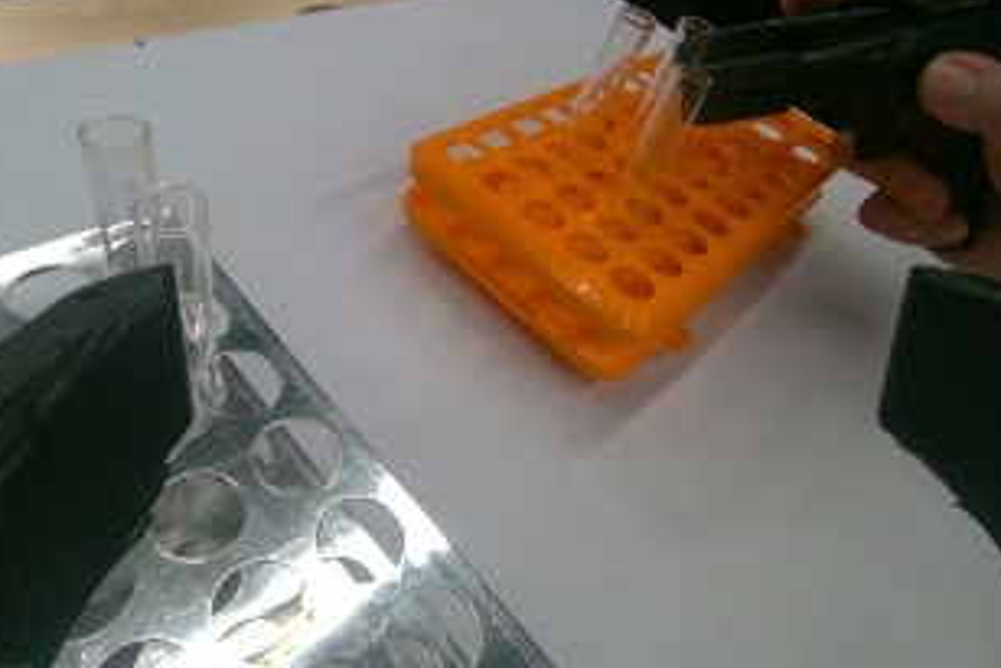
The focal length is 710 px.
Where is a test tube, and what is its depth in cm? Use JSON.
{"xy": [115, 138], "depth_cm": 16.0}
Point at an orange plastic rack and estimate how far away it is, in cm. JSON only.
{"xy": [601, 259], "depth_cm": 27.6}
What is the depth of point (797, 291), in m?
0.370
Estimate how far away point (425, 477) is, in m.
0.240
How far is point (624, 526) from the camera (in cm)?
24.6
